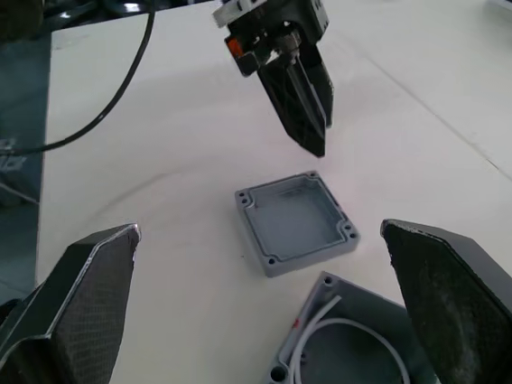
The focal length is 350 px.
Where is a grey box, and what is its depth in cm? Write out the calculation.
Pixel: (297, 225)
Edge pixels: (249, 236), (340, 206)
Size in the image = sqrt((340 - 249)^2 + (236 - 206)^2) = 96 px
Physical size ≈ 7.4 cm
Distance = focal length * physical size / size in the image = 350 * 7.4 / 96 = 27.0 cm
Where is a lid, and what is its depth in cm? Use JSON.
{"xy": [466, 306], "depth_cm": 6.7}
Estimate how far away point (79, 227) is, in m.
0.302
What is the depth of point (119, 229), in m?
0.098
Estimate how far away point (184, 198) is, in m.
0.311
